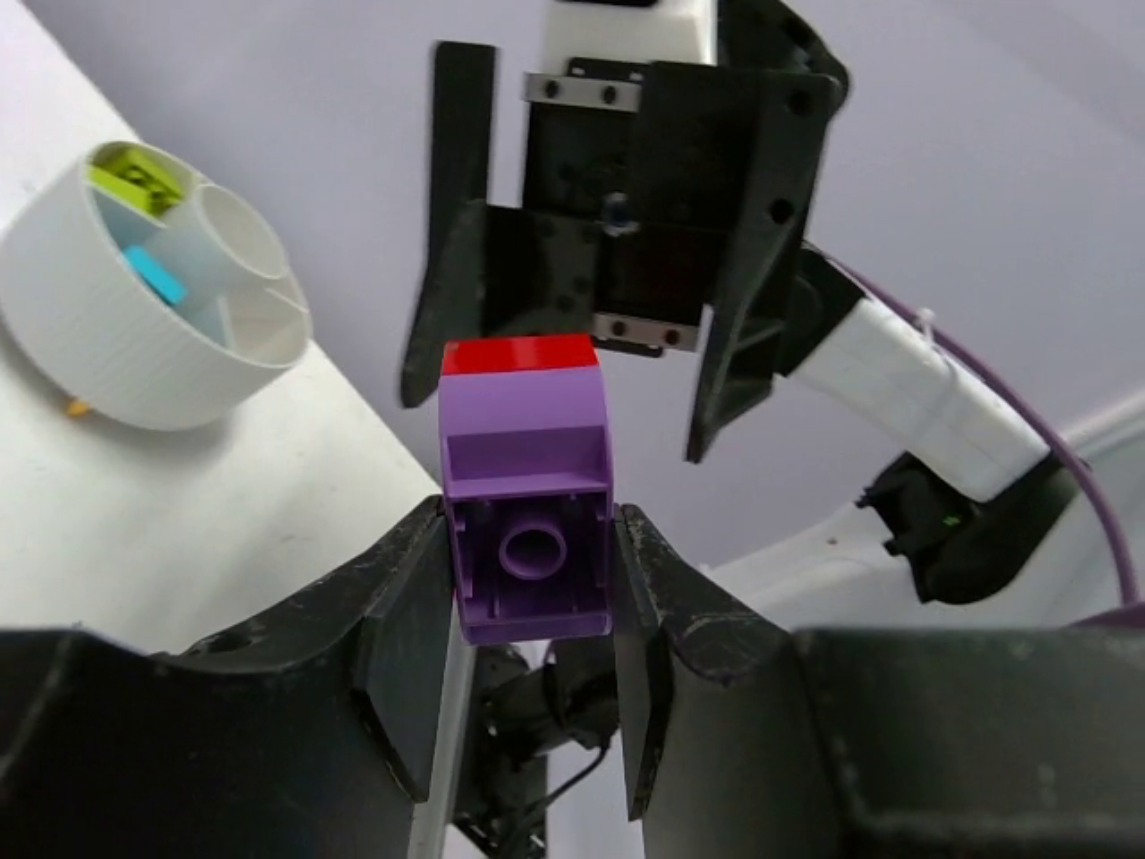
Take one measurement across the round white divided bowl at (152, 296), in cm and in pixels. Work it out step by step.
Physical span ≈ 14.2 cm
Edge pixels: (61, 386), (244, 202)
Apparent span = √((244 − 61)² + (386 − 202)²) = 260 px
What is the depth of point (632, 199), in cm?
23.8
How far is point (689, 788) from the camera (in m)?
0.06
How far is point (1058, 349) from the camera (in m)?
0.71
